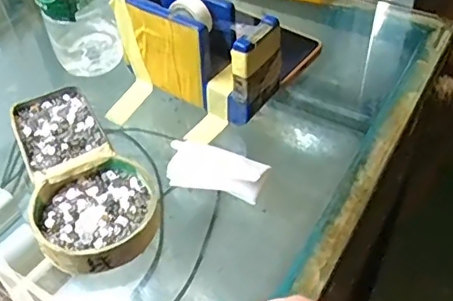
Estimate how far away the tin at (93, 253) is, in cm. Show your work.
Endpoints: (36, 241), (156, 192)
Physical span ≈ 8.6 cm
Apparent span = sqrt((156 - 36)^2 + (241 - 192)^2) = 130 px
Focal length ≈ 520 px
Depth = focal length * physical span / apparent span = 520 * 8.6 / 130 = 34.4 cm
